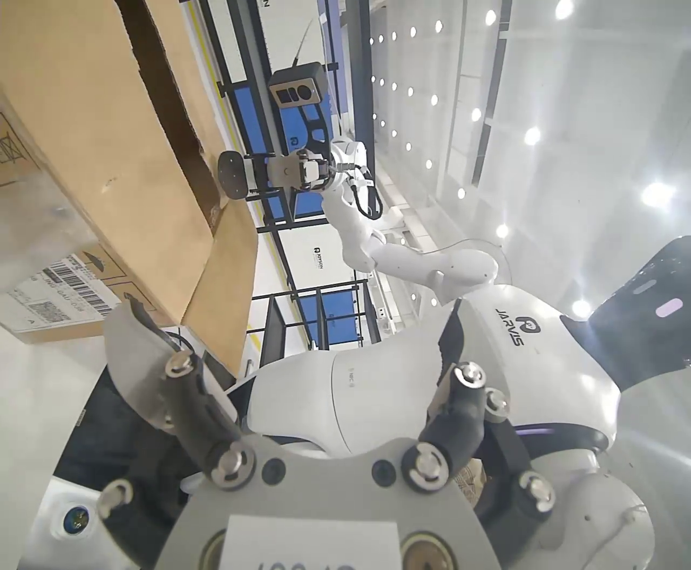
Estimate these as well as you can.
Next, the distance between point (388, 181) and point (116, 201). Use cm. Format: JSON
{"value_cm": 654.2}
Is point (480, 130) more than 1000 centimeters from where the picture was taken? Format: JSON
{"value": false}
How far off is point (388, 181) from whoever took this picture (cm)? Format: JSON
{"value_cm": 602.4}
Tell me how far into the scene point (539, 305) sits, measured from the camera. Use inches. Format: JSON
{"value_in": 16.5}
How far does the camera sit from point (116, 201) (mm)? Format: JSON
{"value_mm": 163}
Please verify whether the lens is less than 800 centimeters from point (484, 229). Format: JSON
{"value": true}
